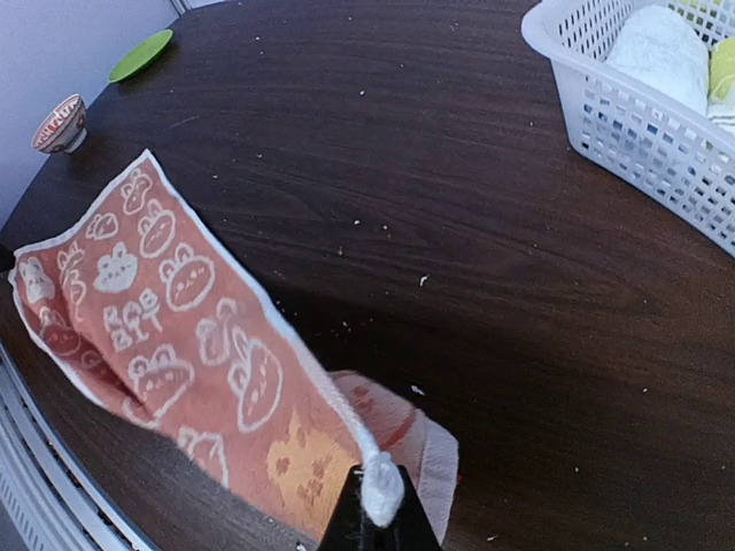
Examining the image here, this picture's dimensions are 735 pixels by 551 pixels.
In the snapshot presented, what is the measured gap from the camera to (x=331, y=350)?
0.234m

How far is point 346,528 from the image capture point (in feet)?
0.209

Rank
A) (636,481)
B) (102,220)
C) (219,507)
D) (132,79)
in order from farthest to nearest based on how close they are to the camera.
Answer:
(132,79)
(102,220)
(219,507)
(636,481)

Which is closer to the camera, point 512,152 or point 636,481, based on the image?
point 636,481

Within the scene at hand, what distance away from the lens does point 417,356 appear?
0.220m

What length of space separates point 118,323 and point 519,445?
0.970ft

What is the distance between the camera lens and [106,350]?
24.9cm

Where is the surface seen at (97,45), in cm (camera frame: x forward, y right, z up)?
(55.2, -55.6, 45.9)

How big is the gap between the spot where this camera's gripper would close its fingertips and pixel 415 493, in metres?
0.019

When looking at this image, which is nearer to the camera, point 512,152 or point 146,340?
point 146,340

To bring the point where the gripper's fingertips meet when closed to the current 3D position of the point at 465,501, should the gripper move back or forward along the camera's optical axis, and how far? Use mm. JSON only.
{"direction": "forward", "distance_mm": 85}

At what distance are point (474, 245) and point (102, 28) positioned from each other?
0.835 metres

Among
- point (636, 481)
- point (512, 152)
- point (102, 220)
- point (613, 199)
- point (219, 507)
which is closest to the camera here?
point (636, 481)

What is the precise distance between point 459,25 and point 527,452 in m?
0.416

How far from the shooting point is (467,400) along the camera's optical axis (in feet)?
0.664

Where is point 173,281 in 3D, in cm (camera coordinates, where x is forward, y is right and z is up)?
(27.7, -15.5, -0.7)

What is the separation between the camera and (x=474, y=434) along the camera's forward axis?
193mm

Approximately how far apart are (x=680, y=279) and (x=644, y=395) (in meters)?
0.082

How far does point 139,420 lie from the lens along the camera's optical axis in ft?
0.709

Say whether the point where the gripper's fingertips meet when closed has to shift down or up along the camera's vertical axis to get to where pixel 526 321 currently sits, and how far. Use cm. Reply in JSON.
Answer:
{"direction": "up", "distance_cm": 2.6}

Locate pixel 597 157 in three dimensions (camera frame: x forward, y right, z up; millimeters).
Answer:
(235, 158, 81)

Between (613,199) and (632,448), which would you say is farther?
(613,199)

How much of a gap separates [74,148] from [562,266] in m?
0.678

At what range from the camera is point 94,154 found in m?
0.446

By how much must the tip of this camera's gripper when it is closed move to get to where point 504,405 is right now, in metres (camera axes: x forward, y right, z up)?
(0.104, 0.070, -0.018)

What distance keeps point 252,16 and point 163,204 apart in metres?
0.399

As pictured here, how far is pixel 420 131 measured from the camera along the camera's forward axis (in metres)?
0.300
